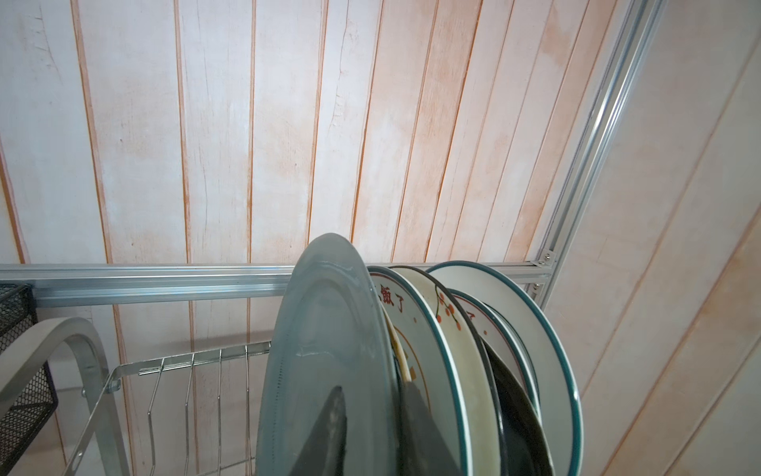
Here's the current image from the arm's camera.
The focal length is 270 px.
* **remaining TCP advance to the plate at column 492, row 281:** 11 centimetres.
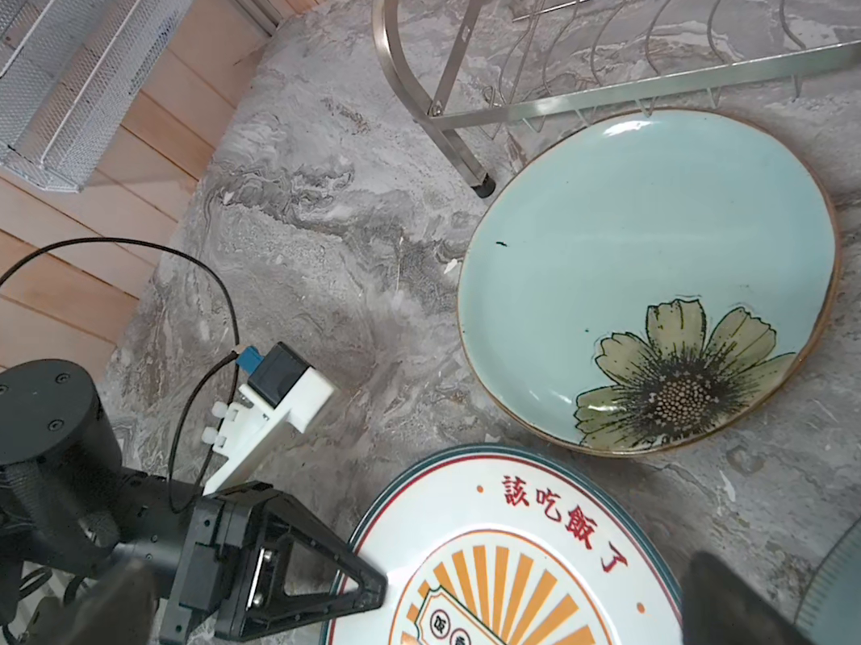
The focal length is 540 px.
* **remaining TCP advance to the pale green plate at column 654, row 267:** 22 centimetres.
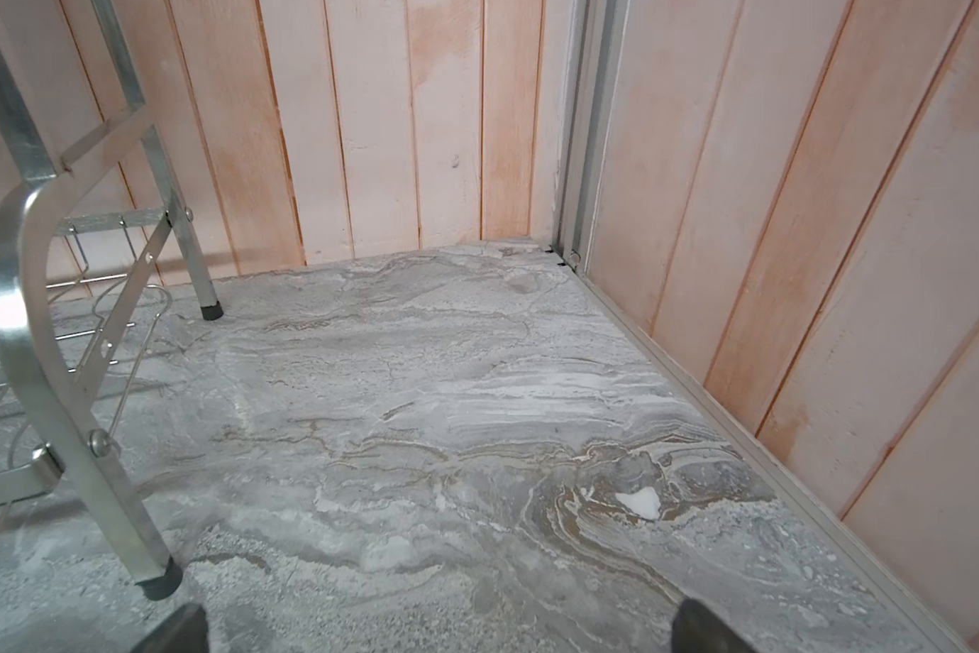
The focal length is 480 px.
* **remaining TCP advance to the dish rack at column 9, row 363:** 7 centimetres.
